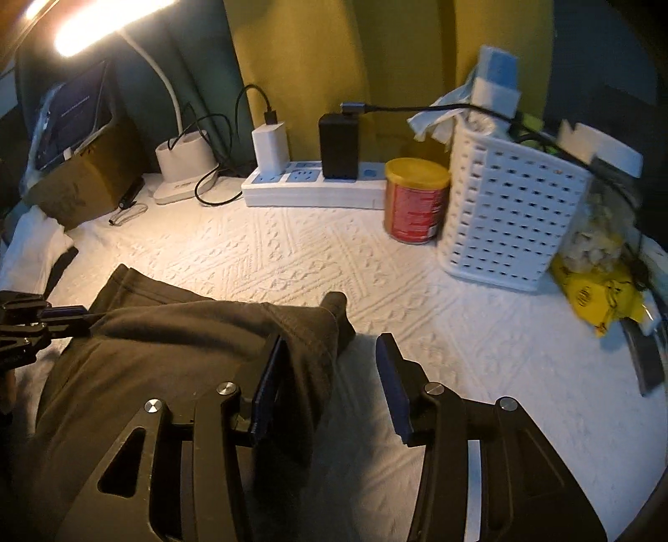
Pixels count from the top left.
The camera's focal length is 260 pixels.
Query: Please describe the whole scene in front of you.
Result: A dark, brownish-green cloth lies on a table covered in white patterned fabric, with my open gripper jaws in front and part of another black device at the left edge. Toward the back are a lit lamp, a white power strip with adapters plugged in, a red tin with a yellowish lid and a white perforated basket. Yellow and dark curtains hang behind them, and a cardboard box sits on the left.
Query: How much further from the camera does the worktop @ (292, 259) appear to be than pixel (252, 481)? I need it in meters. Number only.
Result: 0.134
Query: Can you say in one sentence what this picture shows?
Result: My black gripper is open over a table with a white textured cover, next to a dark piece of cloth, with a lamp, a power strip, a tin and a white basket further back.
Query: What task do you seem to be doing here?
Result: I seem to be handling the dark cloth on the table, perhaps to fold it.
